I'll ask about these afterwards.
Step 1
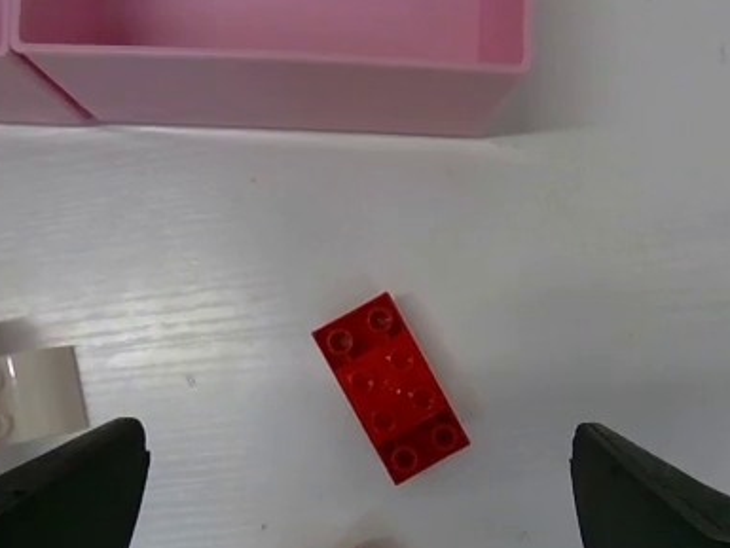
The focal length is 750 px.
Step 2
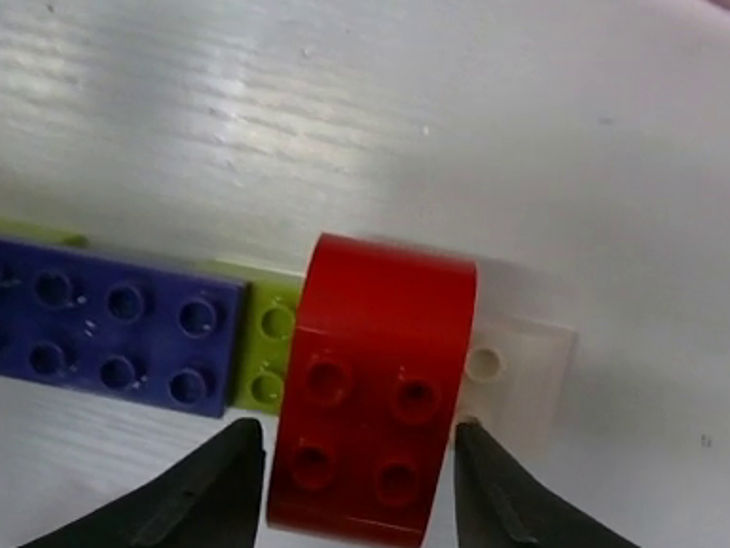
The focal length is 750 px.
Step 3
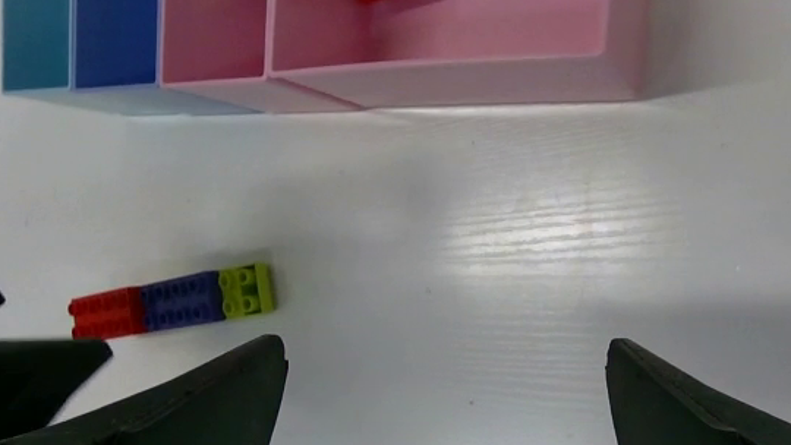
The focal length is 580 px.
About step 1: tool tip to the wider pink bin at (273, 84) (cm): 13.4
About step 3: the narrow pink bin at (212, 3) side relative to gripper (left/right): left
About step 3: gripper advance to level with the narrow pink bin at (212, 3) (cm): 22.1
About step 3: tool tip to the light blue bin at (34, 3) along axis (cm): 26.7
